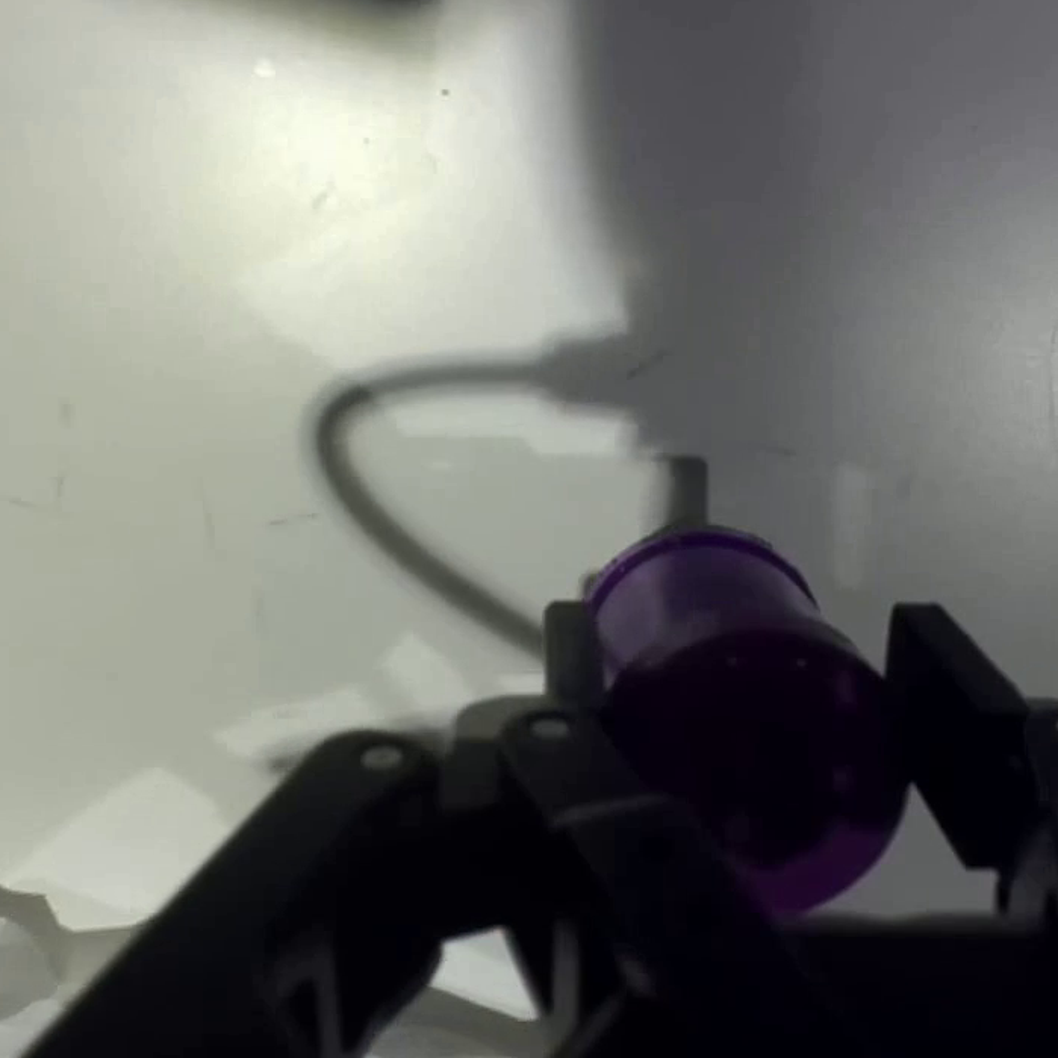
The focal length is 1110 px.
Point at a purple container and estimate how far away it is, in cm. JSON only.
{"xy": [746, 707], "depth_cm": 15.3}
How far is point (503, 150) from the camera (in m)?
0.221
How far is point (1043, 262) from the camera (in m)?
0.222
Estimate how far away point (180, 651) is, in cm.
25.0
